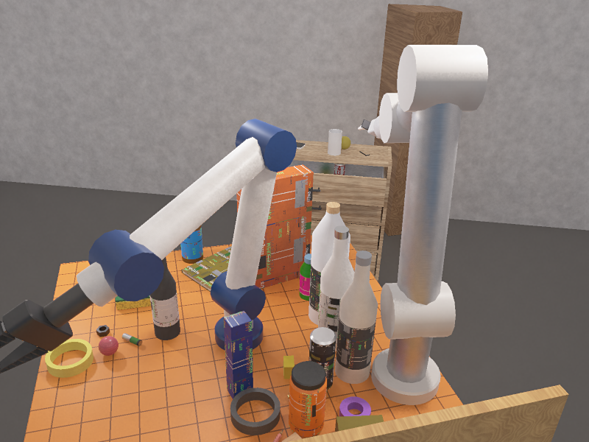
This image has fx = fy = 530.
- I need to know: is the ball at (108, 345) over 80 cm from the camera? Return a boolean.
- True
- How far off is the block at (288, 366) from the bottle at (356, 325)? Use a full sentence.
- The straight-line distance between the bottle at (356, 325) and the block at (288, 366) is 18.4 cm.
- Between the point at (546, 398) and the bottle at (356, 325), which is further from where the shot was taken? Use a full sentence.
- Seen from the camera, of the bottle at (356, 325) and the point at (546, 398) the further one is the bottle at (356, 325).
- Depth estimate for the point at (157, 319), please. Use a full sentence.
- The z-distance from the camera to the point at (157, 319) is 121.7 cm.
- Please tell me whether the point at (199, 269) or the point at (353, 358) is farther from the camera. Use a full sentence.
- Comparing how far the point at (199, 269) and the point at (353, 358) are from the camera, the farther is the point at (199, 269).
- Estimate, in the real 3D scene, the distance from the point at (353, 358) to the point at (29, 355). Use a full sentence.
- The distance separating the point at (353, 358) and the point at (29, 355) is roughly 60.6 cm.
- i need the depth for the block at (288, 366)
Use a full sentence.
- Relative to the camera, the block at (288, 366) sits at a depth of 113.1 cm.
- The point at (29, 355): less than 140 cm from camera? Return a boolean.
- True
